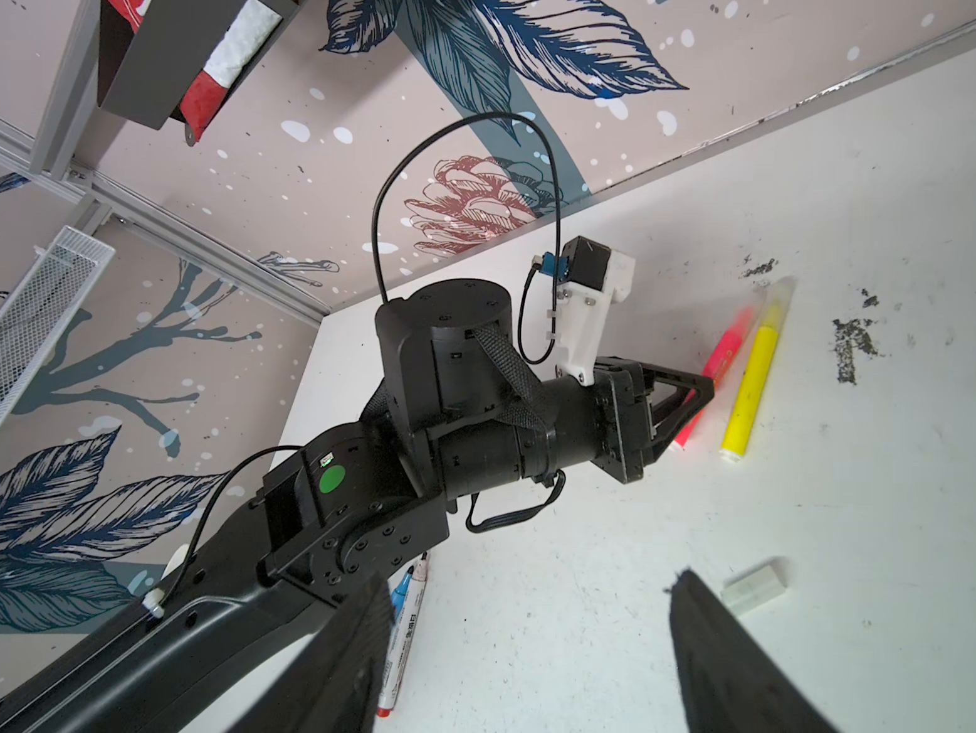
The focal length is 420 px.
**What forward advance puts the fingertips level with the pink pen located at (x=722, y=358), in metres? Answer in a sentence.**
The axial distance from the jaws to the pink pen located at (x=722, y=358) is 0.235 m.

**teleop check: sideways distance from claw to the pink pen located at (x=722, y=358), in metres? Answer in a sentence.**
Compared with the fingertips, the pink pen located at (x=722, y=358) sits off to the side by 0.150 m right.

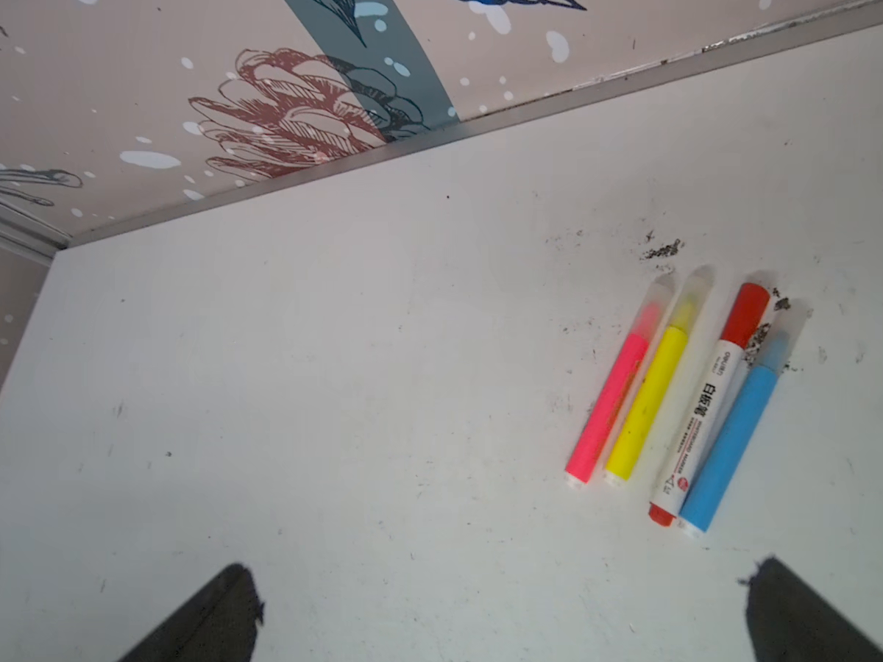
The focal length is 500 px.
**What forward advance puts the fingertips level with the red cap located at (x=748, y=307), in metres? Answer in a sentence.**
The axial distance from the jaws to the red cap located at (x=748, y=307) is 0.209 m.

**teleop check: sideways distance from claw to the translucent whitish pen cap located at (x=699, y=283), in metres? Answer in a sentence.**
Compared with the fingertips, the translucent whitish pen cap located at (x=699, y=283) sits off to the side by 0.128 m right.

